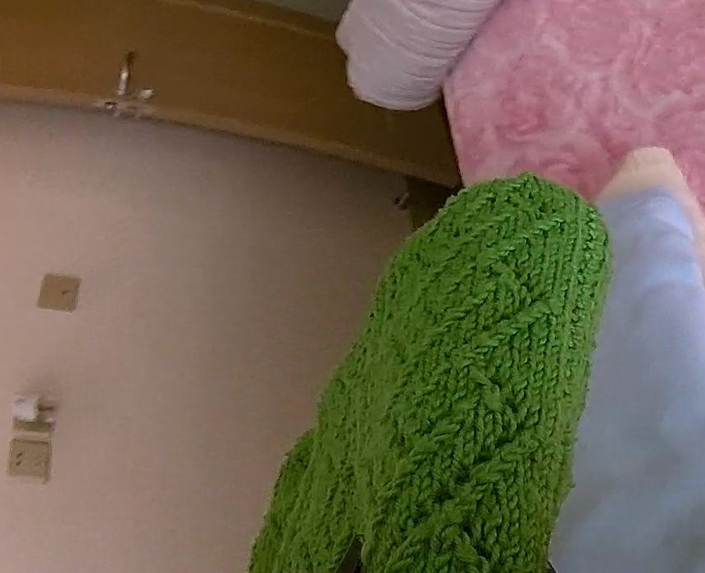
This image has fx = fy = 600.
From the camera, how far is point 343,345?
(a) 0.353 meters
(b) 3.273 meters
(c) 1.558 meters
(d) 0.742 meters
(c) 1.558 meters
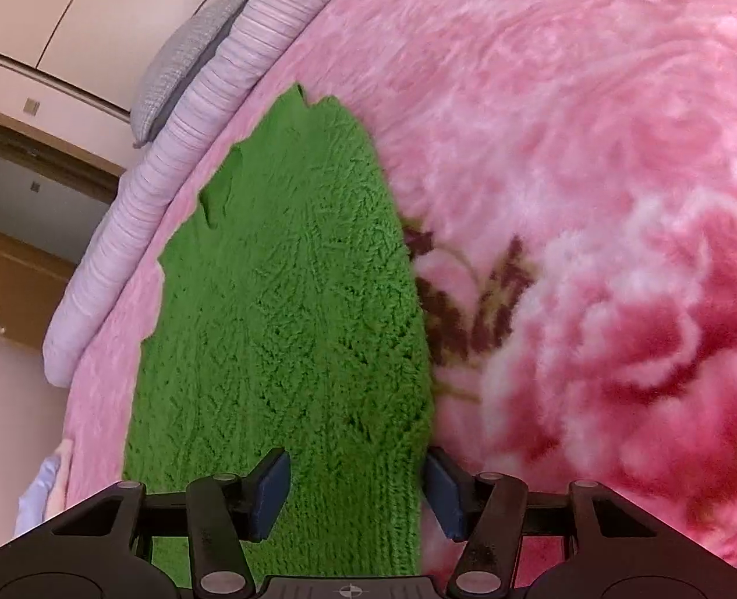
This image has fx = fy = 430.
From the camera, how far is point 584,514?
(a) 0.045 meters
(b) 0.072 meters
(b) 0.072 meters
